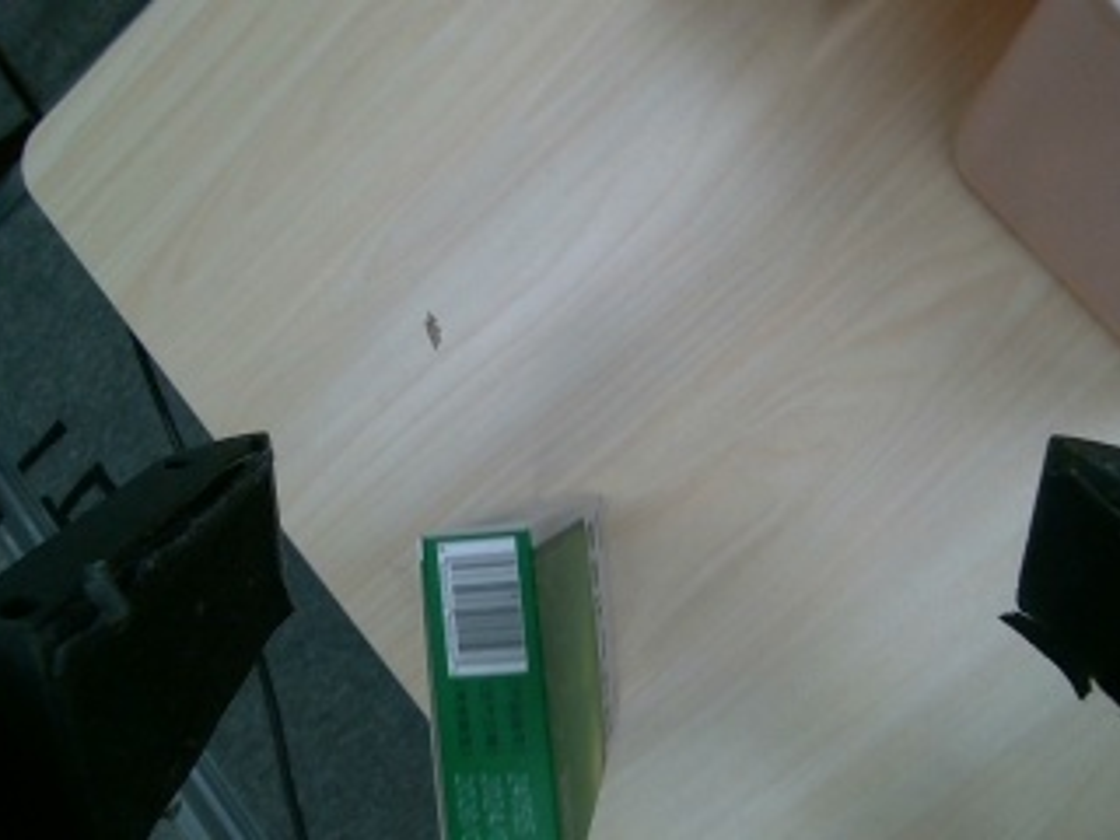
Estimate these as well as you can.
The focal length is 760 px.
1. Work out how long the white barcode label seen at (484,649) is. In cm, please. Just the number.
3.1
